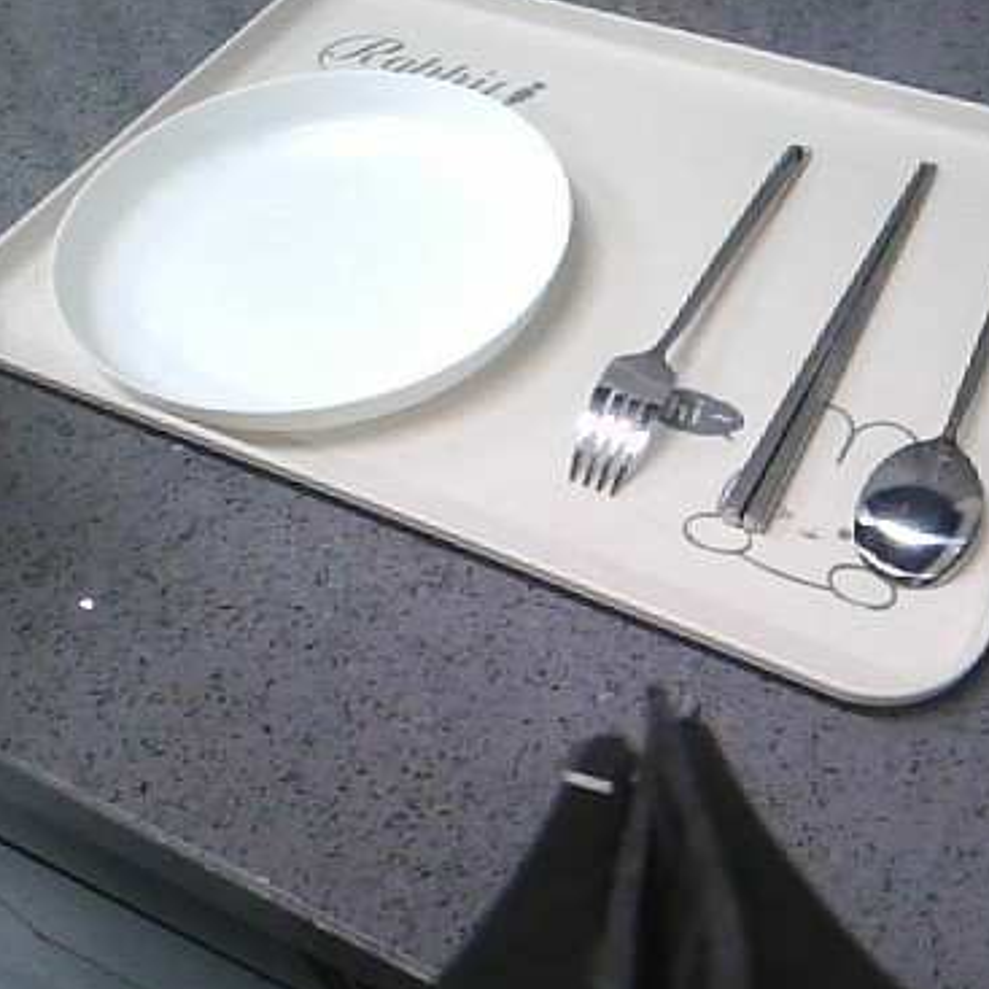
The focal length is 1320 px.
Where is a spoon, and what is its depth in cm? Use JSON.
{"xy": [920, 502], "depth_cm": 39.6}
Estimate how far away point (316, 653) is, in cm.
38.5
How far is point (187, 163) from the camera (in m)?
0.517
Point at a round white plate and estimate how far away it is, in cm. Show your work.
Pixel: (316, 246)
Edge pixels: (54, 294), (570, 208)
Size in the image = √((570 − 54)² + (294 − 208)²) = 523 px
Actual size ≈ 18.2 cm
Depth = focal length × actual size / size in the image = 1320 × 18.2 / 523 = 45.9 cm
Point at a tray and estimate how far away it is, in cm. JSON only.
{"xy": [669, 122], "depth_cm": 53.6}
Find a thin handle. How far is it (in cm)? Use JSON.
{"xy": [793, 157], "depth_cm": 51.5}
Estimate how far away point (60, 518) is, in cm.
42.0
